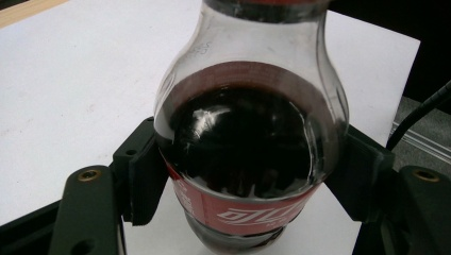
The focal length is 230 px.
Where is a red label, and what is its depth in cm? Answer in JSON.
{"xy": [239, 218], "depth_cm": 8.0}
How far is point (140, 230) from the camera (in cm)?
18.0
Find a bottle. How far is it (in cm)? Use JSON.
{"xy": [251, 106], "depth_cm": 6.5}
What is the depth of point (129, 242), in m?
0.174
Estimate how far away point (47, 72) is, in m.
0.274
